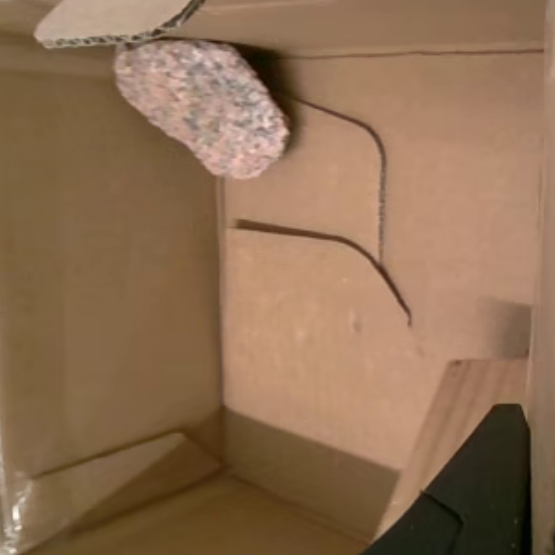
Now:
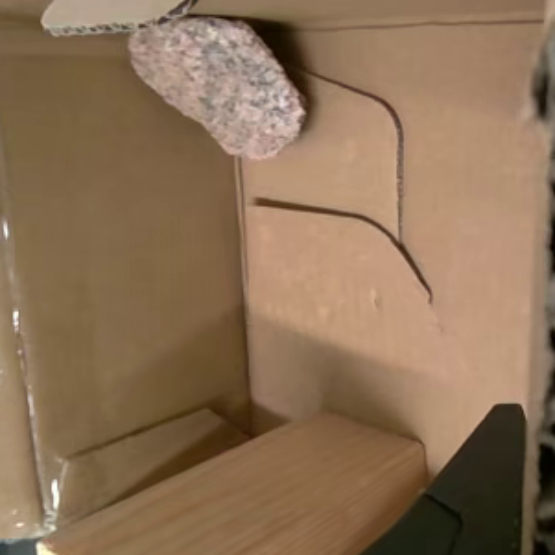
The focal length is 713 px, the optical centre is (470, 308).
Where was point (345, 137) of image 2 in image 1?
[328, 160]
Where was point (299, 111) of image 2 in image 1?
[283, 131]
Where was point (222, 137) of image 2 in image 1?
[206, 157]
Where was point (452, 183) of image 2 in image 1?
[432, 206]
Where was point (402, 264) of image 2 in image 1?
[382, 287]
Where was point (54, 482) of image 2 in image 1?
[16, 503]
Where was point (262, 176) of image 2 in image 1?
[245, 199]
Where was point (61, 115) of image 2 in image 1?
[45, 131]
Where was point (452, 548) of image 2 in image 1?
on the gripper
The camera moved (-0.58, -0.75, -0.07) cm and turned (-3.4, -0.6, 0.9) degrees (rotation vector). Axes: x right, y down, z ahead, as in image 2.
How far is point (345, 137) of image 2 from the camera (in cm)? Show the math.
Match in image 1: (328, 160)
Lens distortion: small
Corrected for the turn = (328, 160) rotated by (3.4, 0.6, -0.9) degrees = (331, 118)
Disparity in y = 118 - 137 = -19 px
Pixels from centre = 118 - 308 = -190 px
Depth = (focal length * move down - pixels from centre * move ahead) / disparity = (713 * (-0.75) - (-190) * (-0.07)) / (-19) = (-534.75 - 13.3) / (-19) = -548.05 / (-19) = 28.8 cm
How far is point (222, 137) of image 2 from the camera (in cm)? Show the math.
Match in image 1: (206, 157)
Lens distortion: small
Corrected for the turn = (206, 157) rotated by (3.4, 0.6, -0.9) degrees = (208, 117)
Disparity in y = 117 - 137 = -20 px
Pixels from centre = 117 - 308 = -191 px
Depth = (focal length * move down - pixels from centre * move ahead) / disparity = (713 * (-0.75) - (-191) * (-0.07)) / (-20) = (-534.75 - 13.37) / (-20) = -548.12 / (-20) = 27.4 cm
